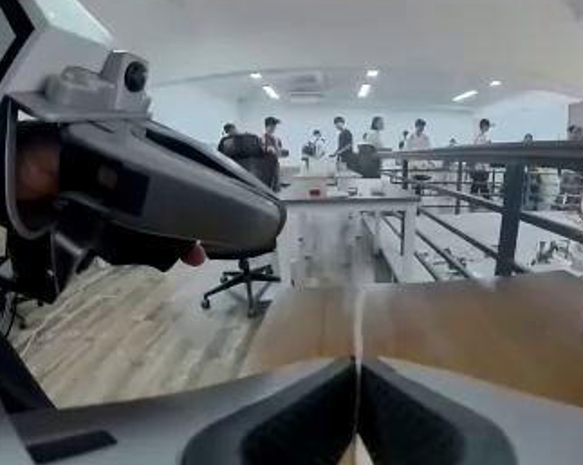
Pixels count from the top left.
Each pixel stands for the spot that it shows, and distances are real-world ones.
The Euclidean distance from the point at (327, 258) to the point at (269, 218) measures 2.6m.
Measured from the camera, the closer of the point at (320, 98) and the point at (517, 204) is the point at (517, 204).
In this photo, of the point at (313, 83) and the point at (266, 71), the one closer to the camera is the point at (266, 71).
